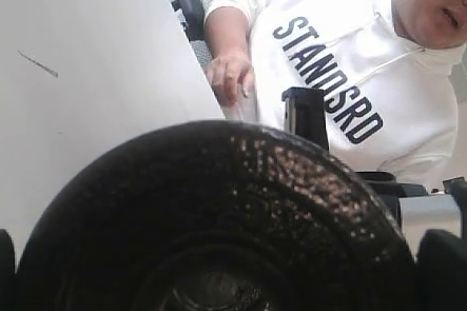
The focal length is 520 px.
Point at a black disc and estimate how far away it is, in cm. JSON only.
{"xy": [246, 202], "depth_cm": 10.8}
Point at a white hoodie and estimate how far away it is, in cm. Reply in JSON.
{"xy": [318, 13], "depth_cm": 89.4}
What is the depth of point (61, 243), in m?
0.106
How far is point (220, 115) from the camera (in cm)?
70.7
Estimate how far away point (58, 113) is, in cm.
33.5
